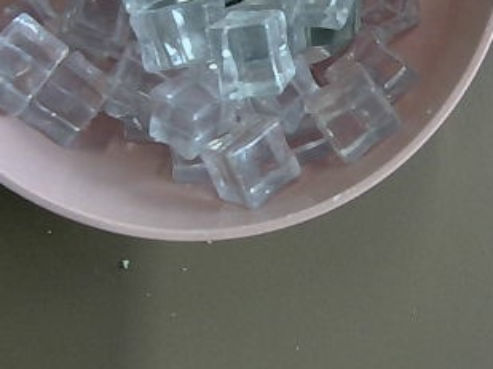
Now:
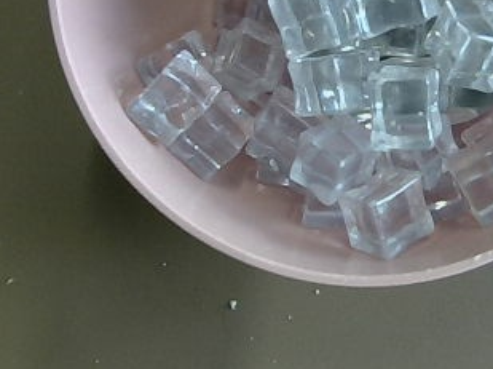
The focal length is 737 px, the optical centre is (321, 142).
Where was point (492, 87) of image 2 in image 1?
[341, 23]
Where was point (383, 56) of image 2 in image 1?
[231, 1]
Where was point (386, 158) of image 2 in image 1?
[248, 105]
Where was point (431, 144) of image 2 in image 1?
[280, 89]
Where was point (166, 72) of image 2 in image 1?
[0, 40]
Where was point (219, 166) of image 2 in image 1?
[78, 130]
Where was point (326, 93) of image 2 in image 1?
[167, 47]
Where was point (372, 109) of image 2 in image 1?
[218, 59]
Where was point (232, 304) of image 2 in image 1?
[124, 263]
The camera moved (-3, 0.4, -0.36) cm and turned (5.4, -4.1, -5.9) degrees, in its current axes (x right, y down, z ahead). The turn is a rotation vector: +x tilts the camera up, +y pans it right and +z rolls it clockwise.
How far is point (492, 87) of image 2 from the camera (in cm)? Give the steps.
In image 1: (341, 23)
Lens distortion: small
With the camera's turn undone = (341, 23) rotated by (-5.4, 4.1, 5.9) degrees = (402, 98)
Parallax in x = 402 - 492 = -90 px
Pixels from centre = 402 - 321 = 81 px
Depth = (focal length * move right - pixels from centre * move ahead) / parallax = (737 * (-3) - 81 * (-0.36)) / (-90) = (-2211 - (-29.16)) / (-90) = -2181.84 / (-90) = 24.2 cm
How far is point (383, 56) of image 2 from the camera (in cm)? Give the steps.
In image 1: (231, 1)
Lens distortion: small
With the camera's turn undone = (231, 1) rotated by (-5.4, 4.1, 5.9) degrees = (296, 67)
Parallax in x = 296 - 383 = -87 px
Pixels from centre = 296 - 321 = -25 px
Depth = (focal length * move right - pixels from centre * move ahead) / parallax = (737 * (-3) - (-25) * (-0.36)) / (-87) = (-2211 - 9) / (-87) = -2220 / (-87) = 25.5 cm
